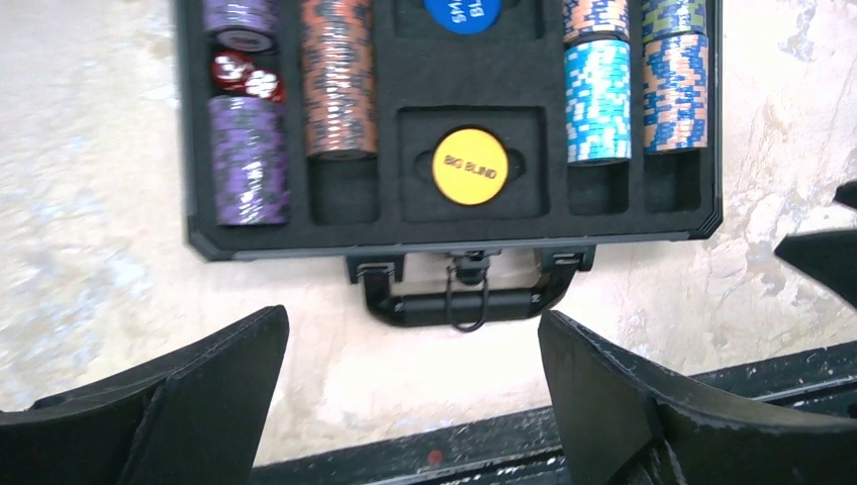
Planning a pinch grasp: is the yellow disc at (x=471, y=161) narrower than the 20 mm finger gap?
no
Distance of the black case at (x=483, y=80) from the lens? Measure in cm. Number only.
26.1
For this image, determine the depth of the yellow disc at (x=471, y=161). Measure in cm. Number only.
28.1
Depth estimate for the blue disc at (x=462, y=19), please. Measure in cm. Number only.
27.4
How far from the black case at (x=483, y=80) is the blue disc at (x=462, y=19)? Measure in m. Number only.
0.047
